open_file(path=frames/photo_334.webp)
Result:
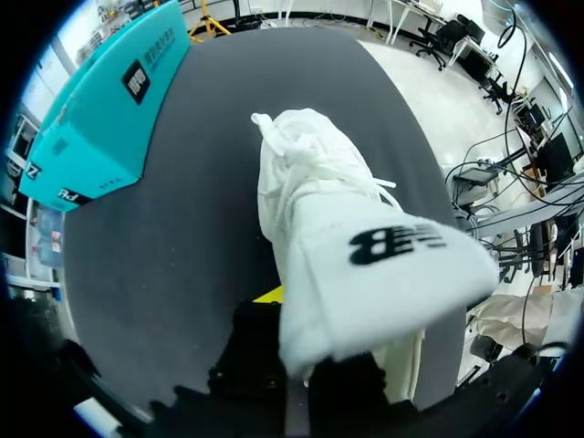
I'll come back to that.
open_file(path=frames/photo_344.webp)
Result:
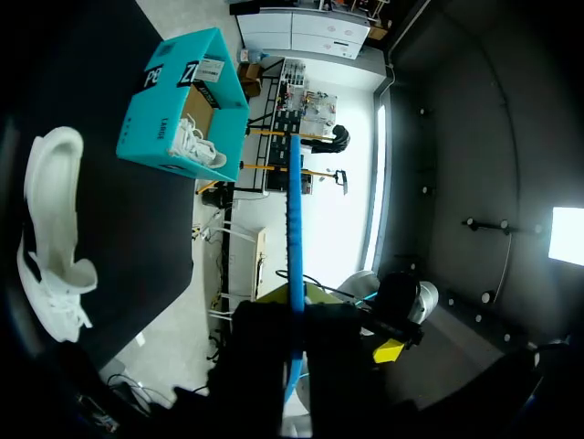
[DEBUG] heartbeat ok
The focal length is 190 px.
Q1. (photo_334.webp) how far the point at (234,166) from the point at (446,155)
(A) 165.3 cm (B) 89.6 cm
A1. A

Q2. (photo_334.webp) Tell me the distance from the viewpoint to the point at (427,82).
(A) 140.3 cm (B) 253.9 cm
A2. A

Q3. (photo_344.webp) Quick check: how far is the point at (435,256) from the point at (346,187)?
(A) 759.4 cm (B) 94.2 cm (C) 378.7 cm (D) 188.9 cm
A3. D

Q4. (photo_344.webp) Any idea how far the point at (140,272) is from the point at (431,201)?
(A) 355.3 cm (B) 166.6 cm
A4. A

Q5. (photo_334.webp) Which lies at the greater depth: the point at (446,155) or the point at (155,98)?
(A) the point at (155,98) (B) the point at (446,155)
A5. B

